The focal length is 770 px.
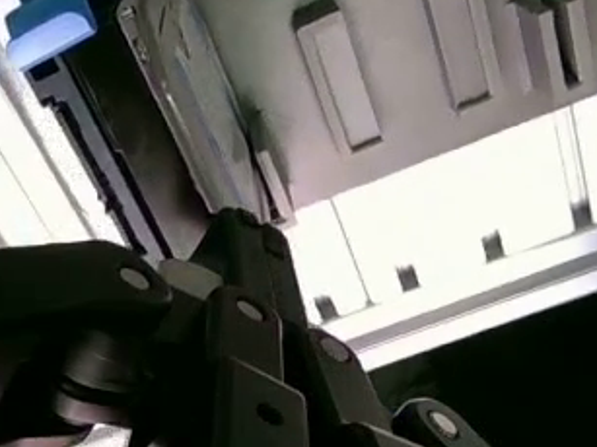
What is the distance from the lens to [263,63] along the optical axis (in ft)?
0.984

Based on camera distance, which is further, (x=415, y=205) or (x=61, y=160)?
(x=415, y=205)

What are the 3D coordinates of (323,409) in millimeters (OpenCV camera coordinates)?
(4, 27, 111)

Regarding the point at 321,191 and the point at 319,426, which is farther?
the point at 321,191

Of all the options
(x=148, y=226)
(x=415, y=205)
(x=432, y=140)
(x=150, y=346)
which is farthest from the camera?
(x=415, y=205)

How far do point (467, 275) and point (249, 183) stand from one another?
0.513ft

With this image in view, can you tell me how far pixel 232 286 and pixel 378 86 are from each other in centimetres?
20.1

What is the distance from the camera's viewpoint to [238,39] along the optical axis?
0.968 ft

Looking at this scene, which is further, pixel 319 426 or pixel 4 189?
pixel 4 189

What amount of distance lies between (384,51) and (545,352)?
112.6 centimetres

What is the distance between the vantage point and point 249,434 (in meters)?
0.086

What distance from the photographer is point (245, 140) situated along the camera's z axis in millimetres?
290

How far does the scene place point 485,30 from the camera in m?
0.299

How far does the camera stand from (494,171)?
0.344 meters

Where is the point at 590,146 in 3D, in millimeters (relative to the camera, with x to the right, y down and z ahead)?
(120, -31, 344)

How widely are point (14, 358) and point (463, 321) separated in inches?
12.02

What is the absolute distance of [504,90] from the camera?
0.316 metres

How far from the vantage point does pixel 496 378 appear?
52.31 inches

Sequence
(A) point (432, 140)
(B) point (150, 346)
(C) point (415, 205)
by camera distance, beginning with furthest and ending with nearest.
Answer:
1. (C) point (415, 205)
2. (A) point (432, 140)
3. (B) point (150, 346)

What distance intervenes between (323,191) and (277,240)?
0.565 feet

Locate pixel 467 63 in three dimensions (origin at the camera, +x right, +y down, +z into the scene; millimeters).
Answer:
(62, -59, 305)

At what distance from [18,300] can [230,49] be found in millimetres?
216

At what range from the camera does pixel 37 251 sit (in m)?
0.105
